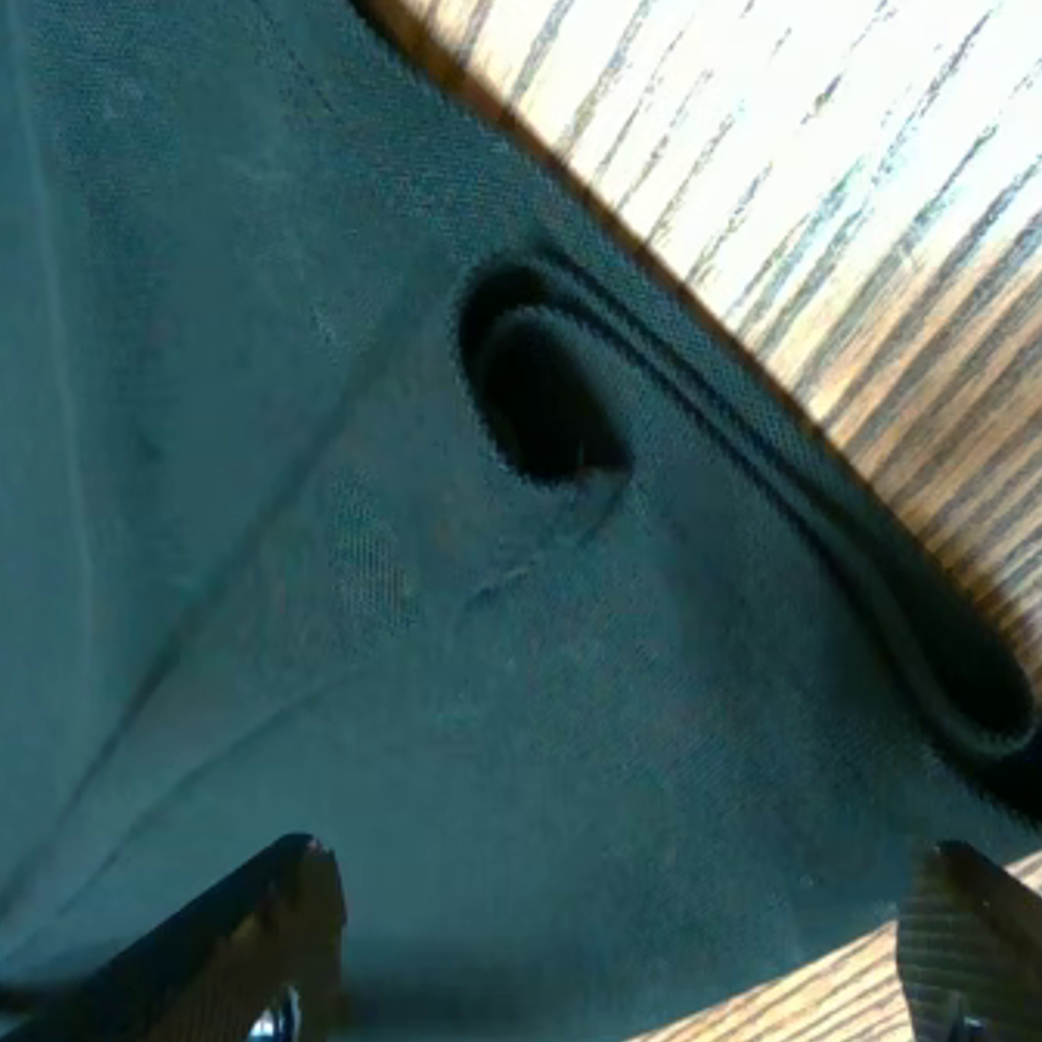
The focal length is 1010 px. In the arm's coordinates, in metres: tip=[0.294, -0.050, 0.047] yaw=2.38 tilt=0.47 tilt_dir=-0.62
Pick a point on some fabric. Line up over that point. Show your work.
Fabric: pixel (237, 510)
Spot straight below the gripper: (792, 623)
Error right in the picture ≈ -0.104 m
Error up in the picture ≈ -0.008 m (measured in the arm's xy plane; from this camera angle, the point appears above the landing spot)
Picture right, in the arm's axes = (cos(yaw), sin(yaw)) = (cos(2.38), sin(2.38)) = (-0.724, 0.690)
Picture up, in the arm's axes = (-sin(yaw), cos(yaw)) = (-0.690, -0.724)
Move = error right × picture right + error up × picture up = -0.104 × (-0.724, 0.690) + (-0.008) × (-0.690, -0.724) = (0.081, -0.066) m
New position = tip + move = (0.294, -0.050) + (0.081, -0.066) = (0.375, -0.116) m
Length of the move = √(0.081² + (-0.066)²) = 0.104 m
Already lined up (within 0.02 m)? 0.104 ≥ 0.02, so no
